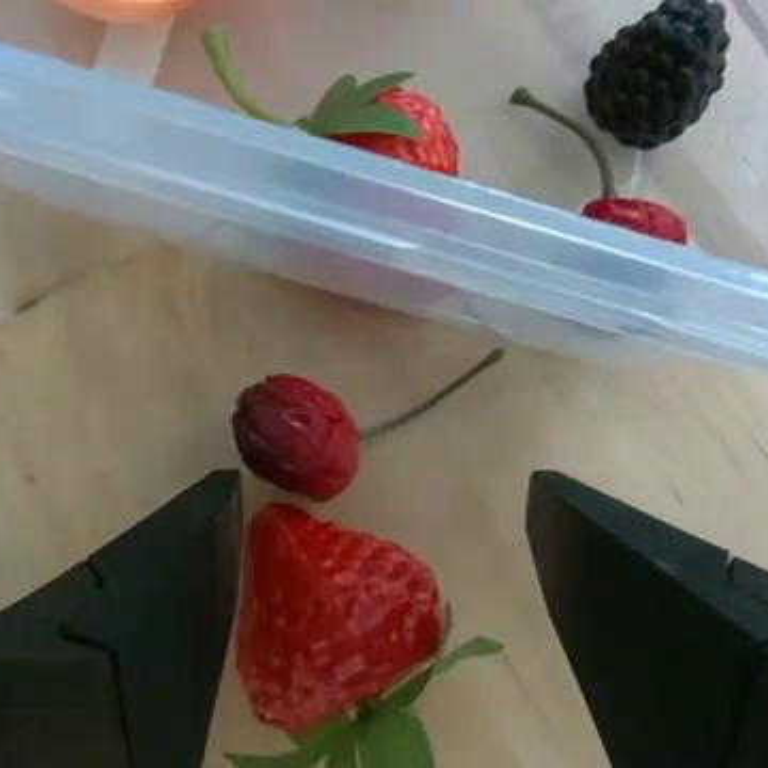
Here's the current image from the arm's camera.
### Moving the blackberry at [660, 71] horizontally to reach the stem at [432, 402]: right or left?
Left

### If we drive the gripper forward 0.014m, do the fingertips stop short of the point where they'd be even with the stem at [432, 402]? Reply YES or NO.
YES

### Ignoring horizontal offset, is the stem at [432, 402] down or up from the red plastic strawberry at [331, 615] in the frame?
Up

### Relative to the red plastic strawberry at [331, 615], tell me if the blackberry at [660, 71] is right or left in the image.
Right

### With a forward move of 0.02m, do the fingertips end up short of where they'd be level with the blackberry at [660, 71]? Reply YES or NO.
YES

